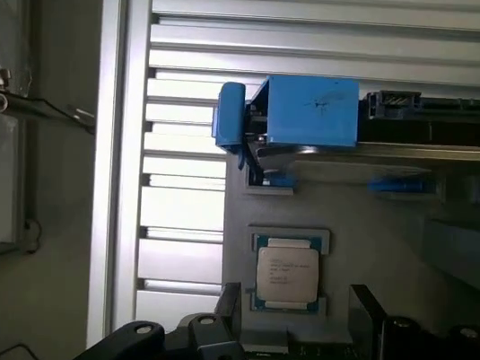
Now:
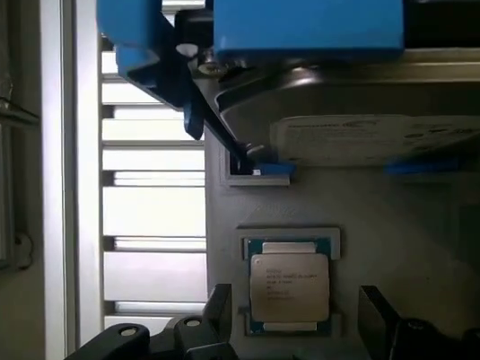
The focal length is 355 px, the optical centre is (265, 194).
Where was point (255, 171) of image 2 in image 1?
[265, 181]
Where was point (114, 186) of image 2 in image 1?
[150, 186]
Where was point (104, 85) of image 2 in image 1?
[148, 105]
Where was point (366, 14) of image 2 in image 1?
[339, 129]
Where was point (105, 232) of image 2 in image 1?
[141, 223]
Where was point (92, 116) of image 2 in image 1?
[137, 129]
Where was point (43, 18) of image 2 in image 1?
[102, 48]
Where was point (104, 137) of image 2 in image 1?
[145, 147]
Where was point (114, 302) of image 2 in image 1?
[144, 280]
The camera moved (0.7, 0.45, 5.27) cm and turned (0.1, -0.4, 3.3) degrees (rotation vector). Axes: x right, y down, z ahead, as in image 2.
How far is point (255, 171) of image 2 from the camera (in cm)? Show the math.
Match in image 1: (265, 181)
Lens distortion: small
Without the rotation = (265, 181) rotated by (-0.1, 0.4, -3.3) degrees = (267, 182)
Disparity in x = 267 - 255 = 12 px
Pixels from centre = 267 - 265 = 2 px
Depth = (focal length · move right - pixels from centre · move ahead) / disparity = (355 · 0.7 - 2 · 5.27) / 12 = (248.5 - 10.54) / 12 = 237.96 / 12 = 19.8 cm
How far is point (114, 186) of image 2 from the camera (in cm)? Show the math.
Match in image 1: (150, 186)
Lens distortion: small
Without the rotation = (150, 186) rotated by (-0.1, 0.4, -3.3) degrees = (152, 193)
Disparity in x = 152 - 114 = 38 px
Pixels from centre = 152 - 265 = -113 px
Depth = (focal length · move right - pixels from centre · move ahead) / disparity = (355 · 0.7 - (-113) · 5.27) / 38 = (248.5 - (-595.51)) / 38 = 844.01 / 38 = 22.2 cm
